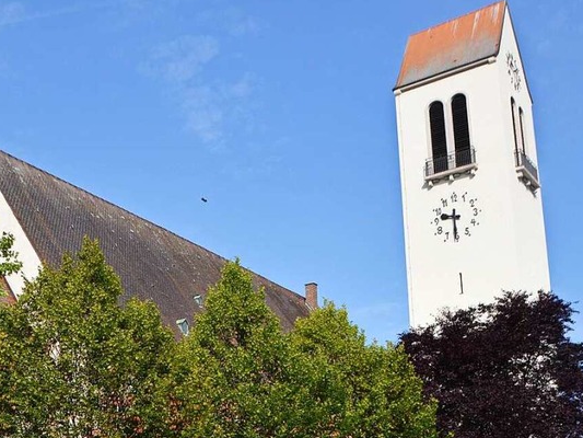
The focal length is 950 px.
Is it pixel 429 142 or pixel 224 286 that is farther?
pixel 429 142

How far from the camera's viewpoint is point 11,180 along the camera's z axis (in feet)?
99.4

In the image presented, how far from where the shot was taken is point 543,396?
28380 mm

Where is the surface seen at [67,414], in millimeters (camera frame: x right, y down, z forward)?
(-3873, 3373, 16366)

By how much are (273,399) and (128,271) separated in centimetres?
1625

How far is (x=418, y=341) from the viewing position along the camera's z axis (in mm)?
31099

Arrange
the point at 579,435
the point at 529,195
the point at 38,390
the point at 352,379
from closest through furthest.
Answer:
1. the point at 38,390
2. the point at 352,379
3. the point at 579,435
4. the point at 529,195

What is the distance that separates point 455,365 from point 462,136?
47.7 ft

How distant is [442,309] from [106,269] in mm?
23230

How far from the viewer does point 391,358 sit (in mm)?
23510

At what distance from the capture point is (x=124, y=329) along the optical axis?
17.6 metres

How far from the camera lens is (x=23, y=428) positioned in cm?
1640

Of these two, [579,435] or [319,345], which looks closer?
[319,345]

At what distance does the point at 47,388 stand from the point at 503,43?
32.0 m

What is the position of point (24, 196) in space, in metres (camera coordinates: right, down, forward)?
(-8.53, -0.72, 30.22)

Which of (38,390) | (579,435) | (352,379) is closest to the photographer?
(38,390)

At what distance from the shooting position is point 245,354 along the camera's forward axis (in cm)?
1806

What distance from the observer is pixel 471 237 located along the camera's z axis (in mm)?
39649

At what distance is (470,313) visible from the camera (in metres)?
31.7

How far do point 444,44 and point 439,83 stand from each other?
249 cm

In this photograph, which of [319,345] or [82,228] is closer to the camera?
[319,345]

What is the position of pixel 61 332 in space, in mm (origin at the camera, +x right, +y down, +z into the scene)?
(-4134, 2038, 17044)

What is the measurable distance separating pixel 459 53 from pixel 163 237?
1586 centimetres
